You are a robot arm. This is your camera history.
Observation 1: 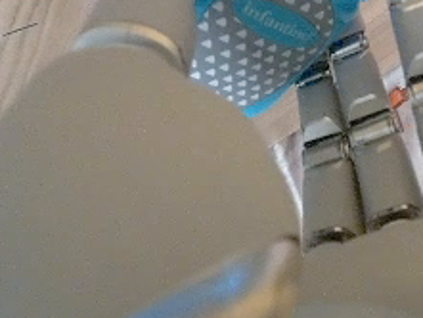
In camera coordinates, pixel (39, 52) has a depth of 0.318 m.
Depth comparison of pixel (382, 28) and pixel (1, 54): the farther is pixel (382, 28).
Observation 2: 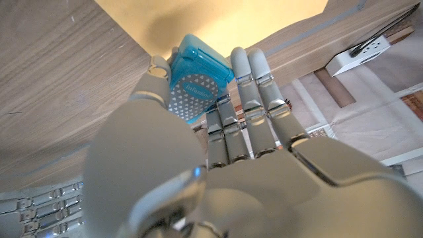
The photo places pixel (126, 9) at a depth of 0.167 m.
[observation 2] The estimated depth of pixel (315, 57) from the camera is 0.463 m.
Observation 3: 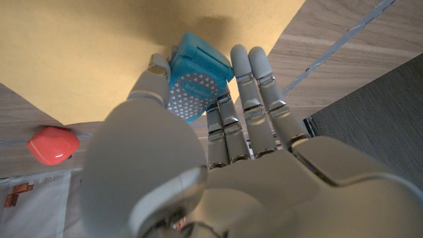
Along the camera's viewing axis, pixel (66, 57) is 0.150 m out.
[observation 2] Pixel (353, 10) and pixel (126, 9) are 0.442 m apart.
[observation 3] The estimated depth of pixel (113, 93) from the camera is 0.208 m.
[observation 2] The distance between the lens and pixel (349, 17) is 0.333 m.
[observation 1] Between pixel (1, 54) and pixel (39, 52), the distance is 0.021 m.
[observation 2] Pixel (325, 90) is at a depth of 0.548 m.
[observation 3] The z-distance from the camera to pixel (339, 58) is 0.241 m.
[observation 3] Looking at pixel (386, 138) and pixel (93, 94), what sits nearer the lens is pixel (93, 94).
